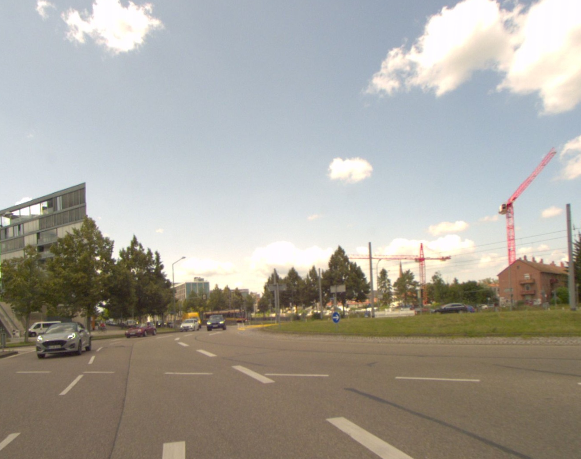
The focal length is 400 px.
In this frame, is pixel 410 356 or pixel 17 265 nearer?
pixel 410 356

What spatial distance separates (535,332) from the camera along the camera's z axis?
49.5ft

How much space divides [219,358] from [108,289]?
32066 mm

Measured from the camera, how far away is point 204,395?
7.41 meters

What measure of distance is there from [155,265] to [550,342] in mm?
46598

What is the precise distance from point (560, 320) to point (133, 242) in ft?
150

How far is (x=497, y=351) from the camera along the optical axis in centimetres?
1237

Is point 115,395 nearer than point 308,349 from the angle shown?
Yes

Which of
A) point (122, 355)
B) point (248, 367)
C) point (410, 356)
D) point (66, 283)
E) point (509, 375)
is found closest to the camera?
point (509, 375)

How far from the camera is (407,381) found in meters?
8.30

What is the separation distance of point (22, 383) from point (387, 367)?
10.0 metres

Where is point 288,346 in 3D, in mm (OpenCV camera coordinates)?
(-172, 4909, 16515)

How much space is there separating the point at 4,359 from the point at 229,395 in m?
16.1

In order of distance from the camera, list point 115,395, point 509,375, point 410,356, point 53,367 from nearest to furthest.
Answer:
point 115,395 < point 509,375 < point 410,356 < point 53,367

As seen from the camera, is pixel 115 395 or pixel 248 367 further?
pixel 248 367

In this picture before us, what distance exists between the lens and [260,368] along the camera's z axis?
35.5 ft

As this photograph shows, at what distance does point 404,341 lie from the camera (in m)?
15.5

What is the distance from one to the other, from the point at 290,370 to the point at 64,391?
561 centimetres

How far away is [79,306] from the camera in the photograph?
38.4 meters

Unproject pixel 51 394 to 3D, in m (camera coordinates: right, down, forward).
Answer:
(-5.52, 3.70, 8.15)

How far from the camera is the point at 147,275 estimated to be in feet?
163

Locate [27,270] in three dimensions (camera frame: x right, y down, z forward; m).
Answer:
(-24.82, 3.63, 35.22)

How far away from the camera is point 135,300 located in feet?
142
